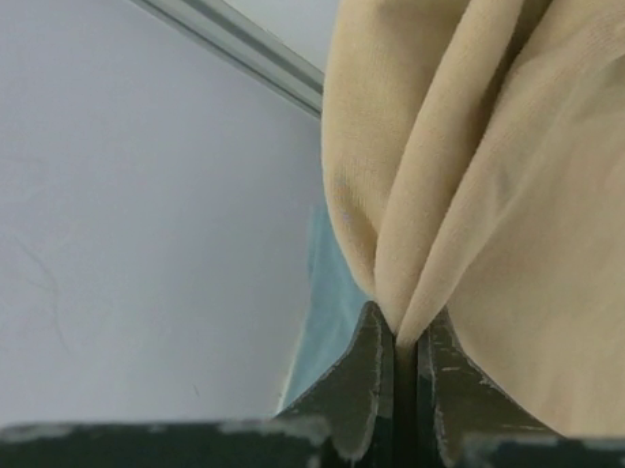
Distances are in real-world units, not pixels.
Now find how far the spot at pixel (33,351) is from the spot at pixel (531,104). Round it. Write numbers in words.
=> Forty-one centimetres
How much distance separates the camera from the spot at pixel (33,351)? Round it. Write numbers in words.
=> Forty-four centimetres
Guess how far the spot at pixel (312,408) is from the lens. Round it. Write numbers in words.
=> Eight centimetres
